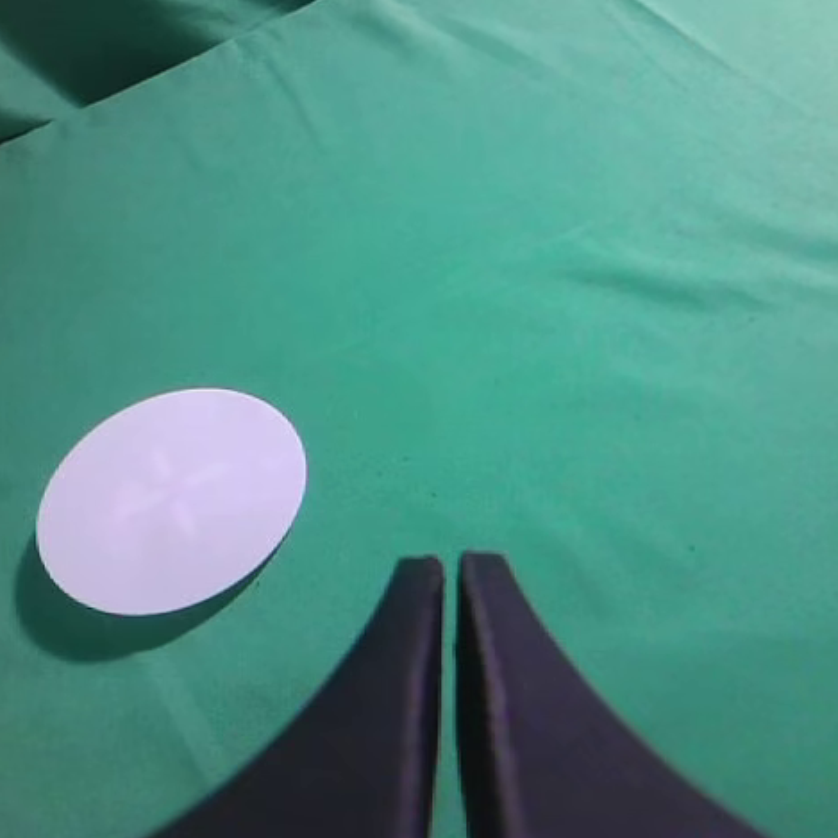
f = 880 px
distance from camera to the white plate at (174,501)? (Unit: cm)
~38.8 cm
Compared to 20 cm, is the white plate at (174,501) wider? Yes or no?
no
